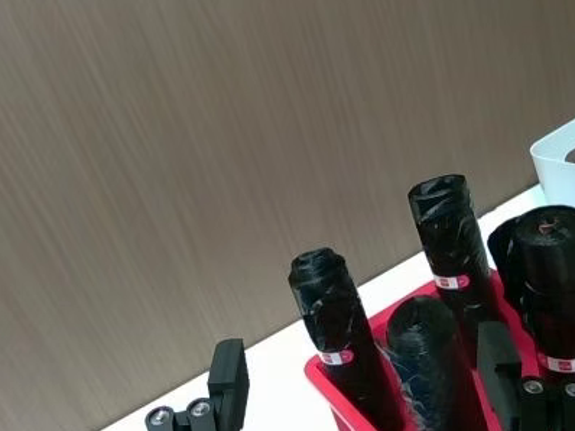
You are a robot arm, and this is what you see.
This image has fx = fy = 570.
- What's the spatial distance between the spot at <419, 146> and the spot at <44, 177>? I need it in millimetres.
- They're about 385 mm apart.
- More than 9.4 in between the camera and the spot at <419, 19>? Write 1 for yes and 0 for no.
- 1
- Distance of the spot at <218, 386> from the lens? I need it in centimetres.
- That's 17.3 cm.
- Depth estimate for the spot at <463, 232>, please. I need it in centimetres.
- I'd say 42.1 cm.
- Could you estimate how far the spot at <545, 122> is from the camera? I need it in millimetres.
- Around 698 mm.
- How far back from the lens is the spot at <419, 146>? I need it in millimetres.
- The camera is 638 mm from the spot at <419, 146>.
